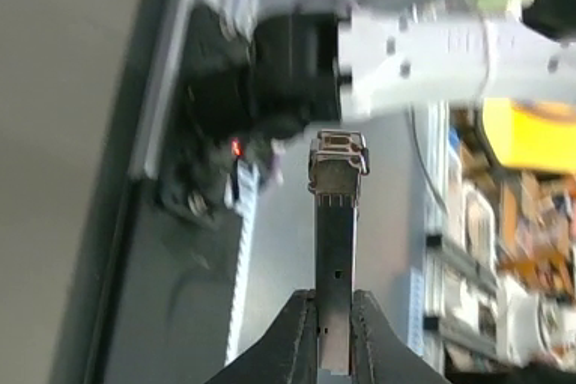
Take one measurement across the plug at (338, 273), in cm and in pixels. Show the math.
Real size ≈ 5.2 cm
Opposite edges: (338, 131), (338, 374)
Size in pixels = 374 − 131 = 243 px
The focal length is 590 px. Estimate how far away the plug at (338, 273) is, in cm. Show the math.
Depth = focal length × real size / size in pixels = 590 × 5.2 / 243 = 12.6 cm
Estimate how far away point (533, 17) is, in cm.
15.2
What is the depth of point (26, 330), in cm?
36.4
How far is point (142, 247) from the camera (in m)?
0.440
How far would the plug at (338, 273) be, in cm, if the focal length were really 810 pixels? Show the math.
Depth = focal length × real size / size in pixels = 810 × 5.2 / 243 = 17.3 cm
